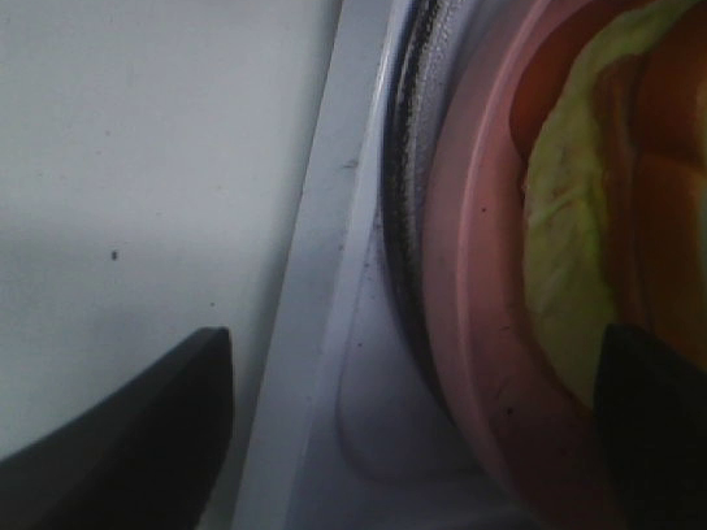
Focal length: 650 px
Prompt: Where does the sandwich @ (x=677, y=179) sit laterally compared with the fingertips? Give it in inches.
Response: right: 3.1 inches

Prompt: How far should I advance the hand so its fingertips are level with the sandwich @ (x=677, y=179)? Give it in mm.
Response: approx. 77 millimeters

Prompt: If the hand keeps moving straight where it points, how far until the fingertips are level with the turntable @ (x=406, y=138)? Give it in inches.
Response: approx. 2.8 inches

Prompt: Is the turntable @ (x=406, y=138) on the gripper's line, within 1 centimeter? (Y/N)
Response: N

